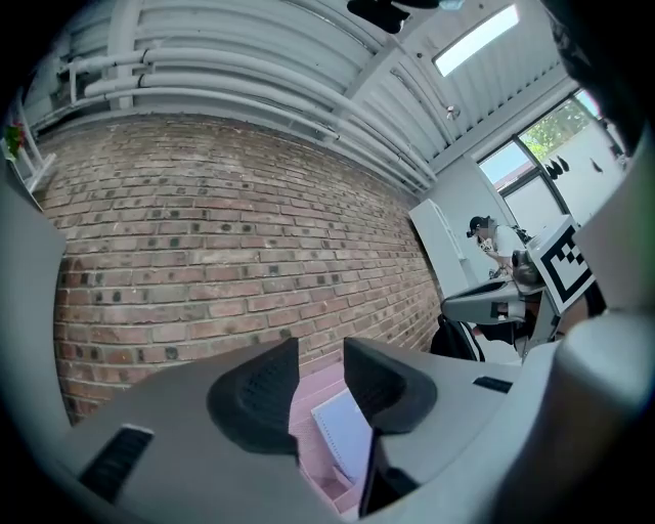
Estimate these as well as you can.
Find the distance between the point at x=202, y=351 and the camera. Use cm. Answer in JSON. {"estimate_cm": 34.3}
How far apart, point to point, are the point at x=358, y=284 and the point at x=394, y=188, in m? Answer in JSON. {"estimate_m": 1.656}
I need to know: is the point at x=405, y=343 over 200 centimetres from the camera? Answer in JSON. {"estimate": false}
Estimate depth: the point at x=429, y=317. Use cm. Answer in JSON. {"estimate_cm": 107.8}
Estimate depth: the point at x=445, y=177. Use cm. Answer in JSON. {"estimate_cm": 192.8}
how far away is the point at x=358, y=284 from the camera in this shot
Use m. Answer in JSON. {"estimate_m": 0.779}
